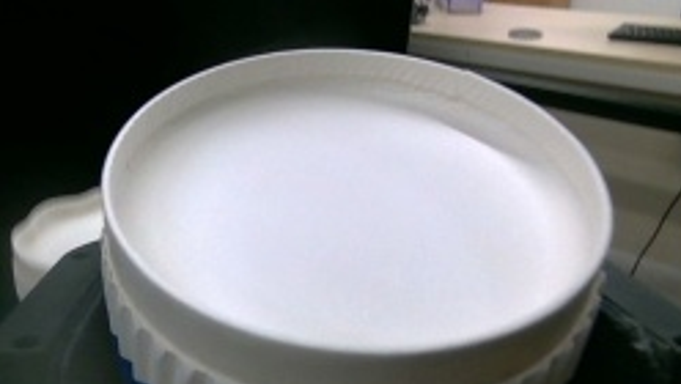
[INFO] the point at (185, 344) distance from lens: 0.059 m
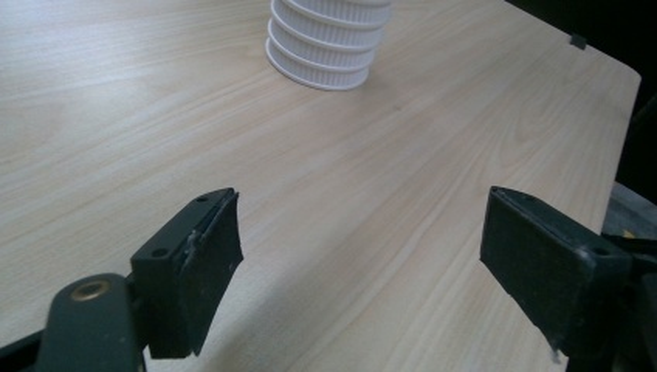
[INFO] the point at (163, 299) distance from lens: 0.066 m
